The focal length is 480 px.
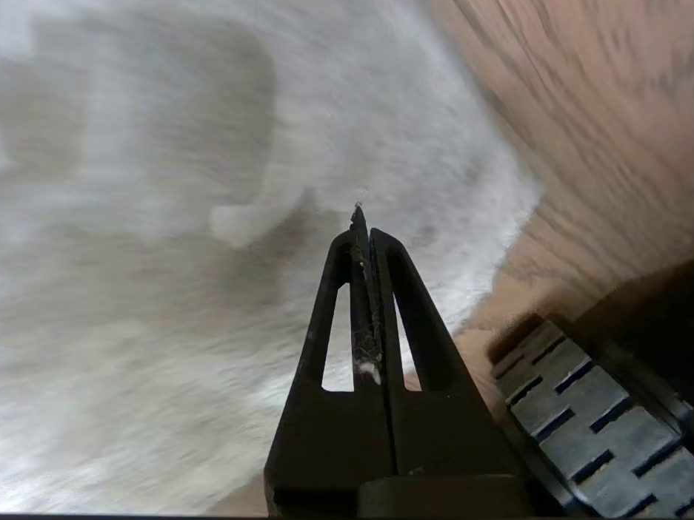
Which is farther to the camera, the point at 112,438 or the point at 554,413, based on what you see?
the point at 554,413

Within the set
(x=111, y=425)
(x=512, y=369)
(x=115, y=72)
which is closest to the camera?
(x=115, y=72)

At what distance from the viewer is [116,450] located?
0.737 ft

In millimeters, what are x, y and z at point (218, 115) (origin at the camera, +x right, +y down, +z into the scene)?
(-40, -46, 150)

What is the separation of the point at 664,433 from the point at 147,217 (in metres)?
0.252

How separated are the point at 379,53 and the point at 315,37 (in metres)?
0.028

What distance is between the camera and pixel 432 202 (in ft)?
0.719

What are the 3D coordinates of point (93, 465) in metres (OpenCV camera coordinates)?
(-0.124, 0.101, 0.225)

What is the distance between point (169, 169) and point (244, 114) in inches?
1.18

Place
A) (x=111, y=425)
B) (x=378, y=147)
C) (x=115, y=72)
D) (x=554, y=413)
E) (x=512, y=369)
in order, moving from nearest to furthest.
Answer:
1. (x=115, y=72)
2. (x=378, y=147)
3. (x=111, y=425)
4. (x=554, y=413)
5. (x=512, y=369)

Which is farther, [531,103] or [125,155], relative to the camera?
[531,103]

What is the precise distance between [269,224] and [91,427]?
0.127 meters

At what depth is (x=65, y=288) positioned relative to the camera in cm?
16.3

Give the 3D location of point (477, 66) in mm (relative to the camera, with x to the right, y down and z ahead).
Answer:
(54, -80, 203)

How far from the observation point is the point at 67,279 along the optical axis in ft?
0.529

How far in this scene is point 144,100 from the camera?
0.454 feet

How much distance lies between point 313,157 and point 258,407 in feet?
0.445

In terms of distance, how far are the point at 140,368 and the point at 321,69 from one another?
140 millimetres

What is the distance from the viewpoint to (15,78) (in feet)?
0.403

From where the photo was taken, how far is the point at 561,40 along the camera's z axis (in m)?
0.218

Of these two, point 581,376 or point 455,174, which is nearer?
point 455,174

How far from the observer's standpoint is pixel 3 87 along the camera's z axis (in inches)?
4.84

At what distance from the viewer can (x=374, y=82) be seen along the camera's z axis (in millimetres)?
174
